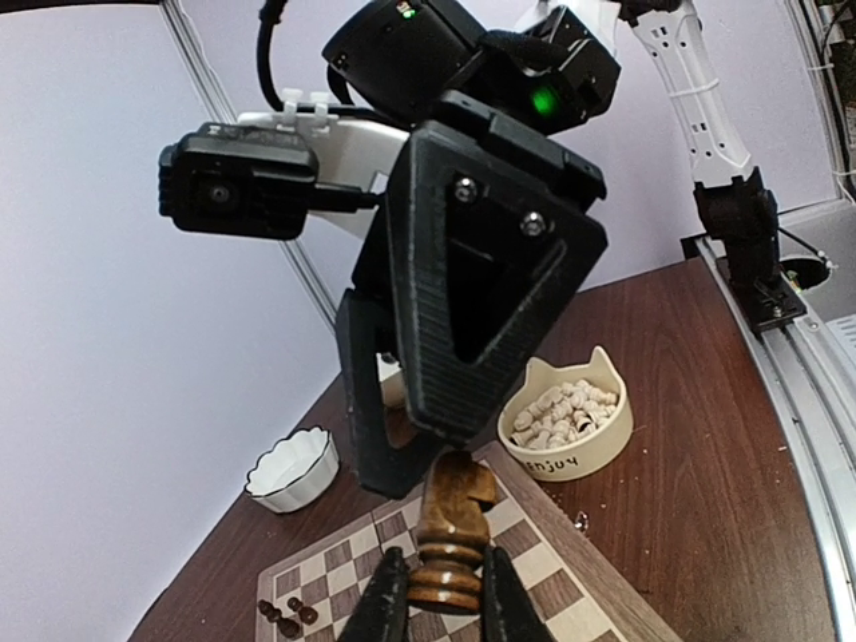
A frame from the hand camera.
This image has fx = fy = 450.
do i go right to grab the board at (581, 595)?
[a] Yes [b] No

a

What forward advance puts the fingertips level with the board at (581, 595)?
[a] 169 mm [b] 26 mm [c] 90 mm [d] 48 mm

c

